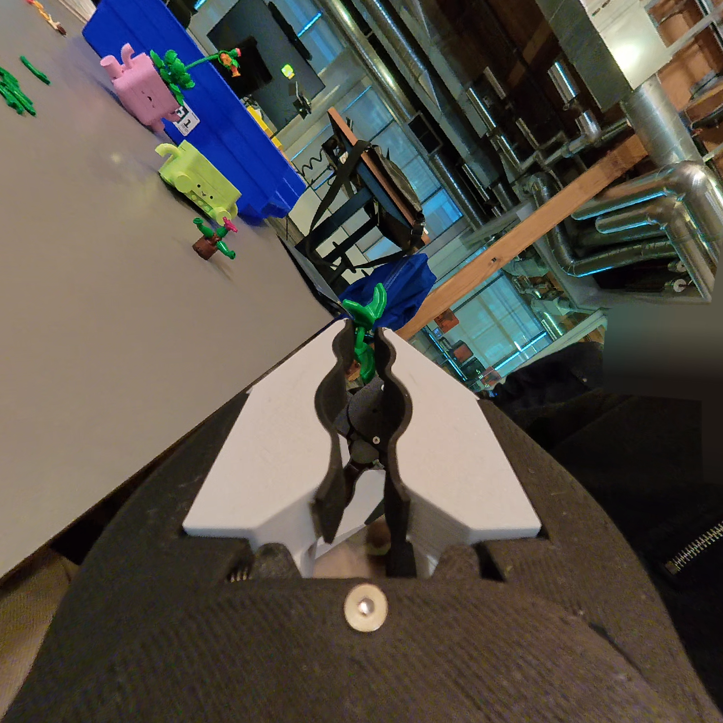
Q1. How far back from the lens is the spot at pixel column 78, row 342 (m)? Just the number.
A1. 0.146

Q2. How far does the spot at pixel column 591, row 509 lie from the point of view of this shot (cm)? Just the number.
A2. 6.6

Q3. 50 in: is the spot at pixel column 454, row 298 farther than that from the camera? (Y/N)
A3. Y

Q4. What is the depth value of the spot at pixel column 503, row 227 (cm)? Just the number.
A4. 455.6

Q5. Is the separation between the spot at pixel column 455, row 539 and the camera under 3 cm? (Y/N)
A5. N

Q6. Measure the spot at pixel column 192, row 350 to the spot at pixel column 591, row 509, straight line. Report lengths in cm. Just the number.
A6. 20.2

